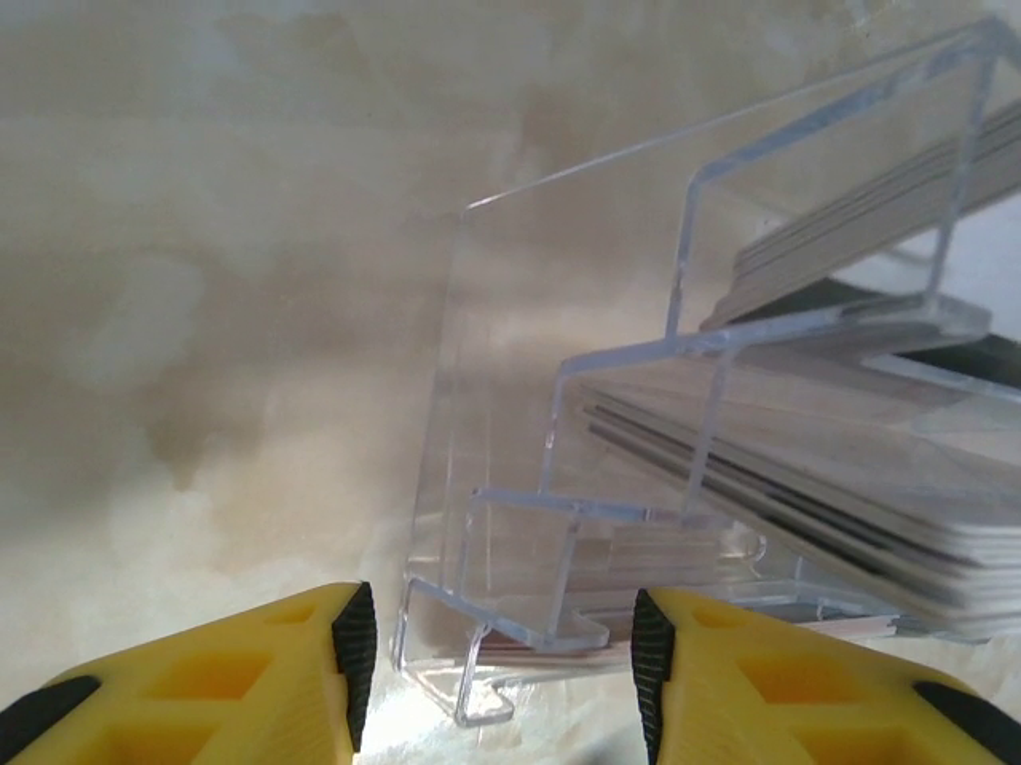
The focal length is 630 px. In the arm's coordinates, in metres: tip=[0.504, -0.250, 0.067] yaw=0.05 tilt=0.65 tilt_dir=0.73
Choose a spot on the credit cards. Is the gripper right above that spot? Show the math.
Credit cards: pixel (798, 494)
Going straight down, the gripper lands at: (393, 536)
Error right in the picture ≈ 0.012 m
Error up in the picture ≈ 0.024 m
Picture right, in the arm's axes = (cos(yaw), sin(yaw)) = (cos(0.05), sin(0.05)) = (0.999, 0.050)
Picture up, in the arm's axes = (-sin(yaw), cos(yaw)) = (-0.050, 0.999)
Move = error right · picture right + error up · picture up = 0.012 · (0.999, 0.050) + 0.024 · (-0.050, 0.999) = (0.011, 0.025) m
Target = tip + move = (0.504, -0.250) + (0.011, 0.025) = (0.515, -0.225) m
Distance to move = √(0.011² + 0.025²) = 0.027 m
Lined up (within 0.02 m)? 0.027 ≥ 0.02, so no
